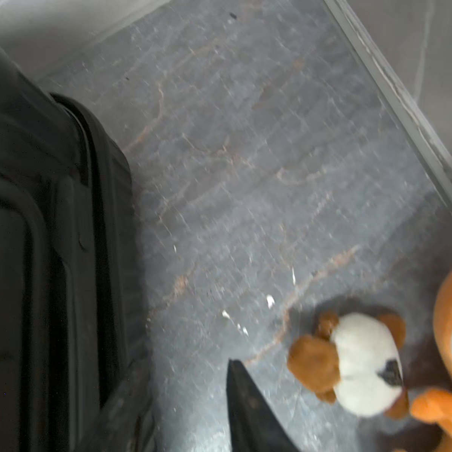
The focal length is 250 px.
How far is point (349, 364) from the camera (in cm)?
20.8
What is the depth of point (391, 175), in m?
0.255
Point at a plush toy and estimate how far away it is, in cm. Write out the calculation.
Pixel: (344, 363)
Edge pixels: (287, 363), (400, 366)
Span in pixels = √((400 - 287)² + (366 - 363)²) = 113 px
True span ≈ 8.8 cm
Distance = focal length × true span / span in pixels = 250 × 8.8 / 113 = 19.5 cm
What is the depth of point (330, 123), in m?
0.275
